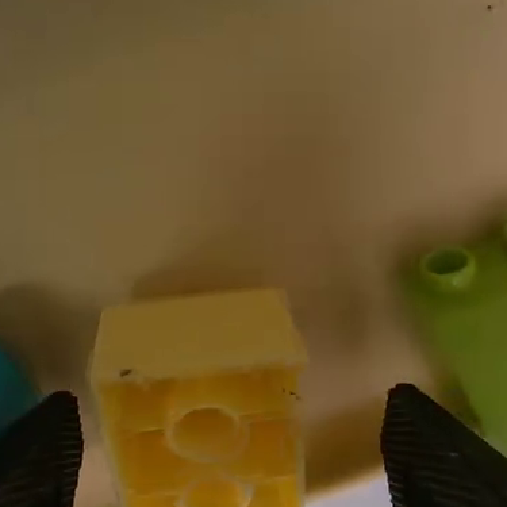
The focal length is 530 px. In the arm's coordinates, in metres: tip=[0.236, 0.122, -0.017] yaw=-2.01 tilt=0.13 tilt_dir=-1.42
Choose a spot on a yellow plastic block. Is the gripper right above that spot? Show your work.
Yellow plastic block: at (208, 437)
Where the gripper would land: (234, 418)
Offset right in the picture ≈ -0.004 m
Offset up in the picture ≈ 0.002 m
Picture right, in the arm's axes = (cos(yaw), sin(yaw)) = (cos(-2.01), sin(-2.01)) = (-0.425, -0.905)
Picture up, in the arm's axes = (-sin(yaw), cos(yaw)) = (0.905, -0.425)
Move = offset right × picture right + offset up × picture up = -0.004 × (-0.425, -0.905) + 0.002 × (0.905, -0.425) = (0.004, 0.003) m
Target = tip + move = (0.236, 0.122) + (0.004, 0.003) = (0.240, 0.125) m
Distance to move = √(0.004² + 0.003²) = 0.005 m
Lined up (within 0.02 m)? 0.005 < 0.02, so yes
